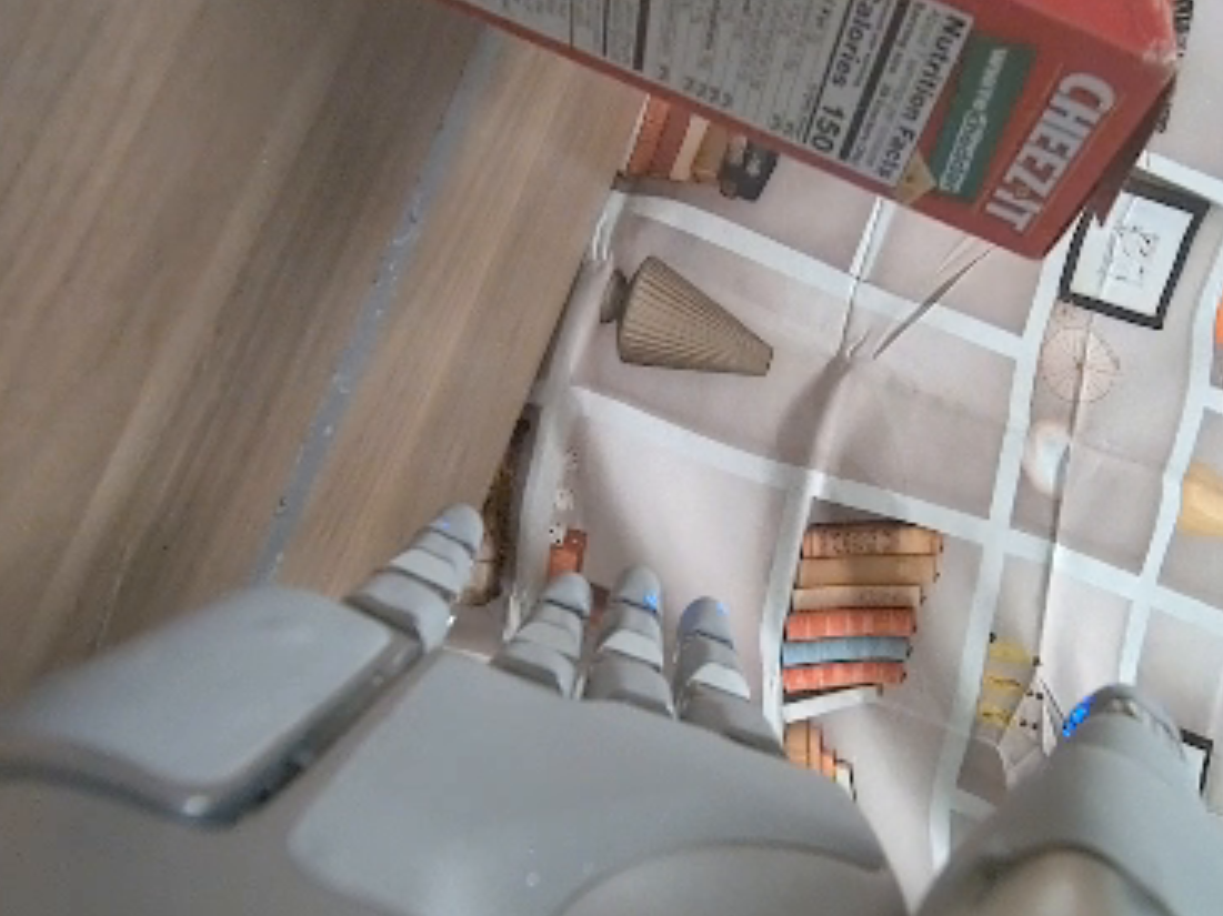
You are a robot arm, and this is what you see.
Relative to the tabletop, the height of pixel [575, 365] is 0.9 in.
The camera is 4.9 in above the tabletop.
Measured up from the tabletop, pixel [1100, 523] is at 17.3 in.
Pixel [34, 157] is 0.0 in above the tabletop.
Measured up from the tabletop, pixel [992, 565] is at 14.3 in.
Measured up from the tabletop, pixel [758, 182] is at 4.0 in.
